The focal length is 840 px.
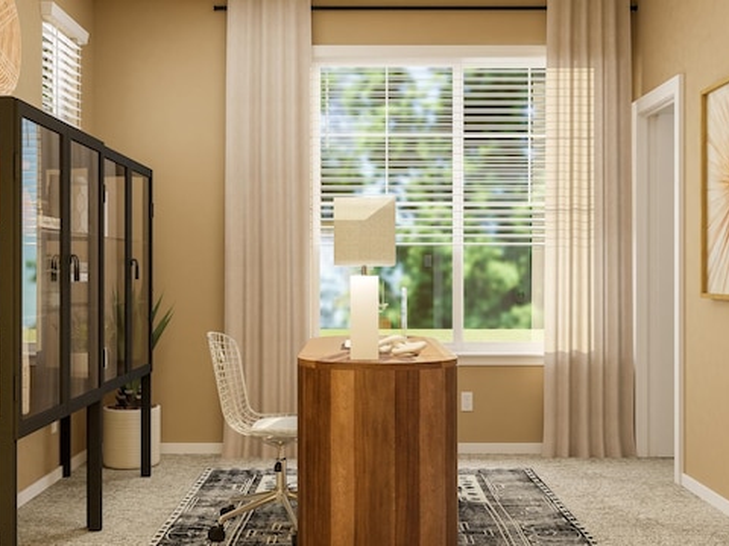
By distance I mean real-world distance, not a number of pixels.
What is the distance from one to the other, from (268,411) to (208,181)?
1.52m

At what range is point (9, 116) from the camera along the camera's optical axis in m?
2.91

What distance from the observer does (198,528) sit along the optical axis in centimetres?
378

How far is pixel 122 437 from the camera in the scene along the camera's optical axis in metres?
4.85

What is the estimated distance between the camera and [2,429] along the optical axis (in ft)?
9.56

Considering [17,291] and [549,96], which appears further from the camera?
[549,96]

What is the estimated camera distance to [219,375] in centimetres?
389

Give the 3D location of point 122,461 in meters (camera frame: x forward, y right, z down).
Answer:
(4.85, -1.41, 1.10)

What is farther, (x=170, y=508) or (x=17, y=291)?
(x=170, y=508)

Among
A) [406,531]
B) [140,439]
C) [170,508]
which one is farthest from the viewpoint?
[140,439]

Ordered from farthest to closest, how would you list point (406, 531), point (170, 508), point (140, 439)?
point (140, 439), point (170, 508), point (406, 531)

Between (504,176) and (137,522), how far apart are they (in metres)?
3.08

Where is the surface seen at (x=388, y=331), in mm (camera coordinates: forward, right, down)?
(5333, 150, 372)

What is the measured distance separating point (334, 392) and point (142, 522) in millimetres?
1538

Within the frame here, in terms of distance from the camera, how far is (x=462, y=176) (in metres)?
5.42

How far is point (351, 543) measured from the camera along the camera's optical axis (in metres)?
2.89

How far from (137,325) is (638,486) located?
2873 mm

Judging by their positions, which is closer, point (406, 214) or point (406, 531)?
point (406, 531)

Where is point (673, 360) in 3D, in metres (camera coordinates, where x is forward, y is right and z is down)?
(5.25, 1.93, 0.55)

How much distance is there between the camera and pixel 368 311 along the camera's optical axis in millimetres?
3022

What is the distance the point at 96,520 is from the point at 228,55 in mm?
2926

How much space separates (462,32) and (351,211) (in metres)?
2.80

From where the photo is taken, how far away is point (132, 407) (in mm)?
4947
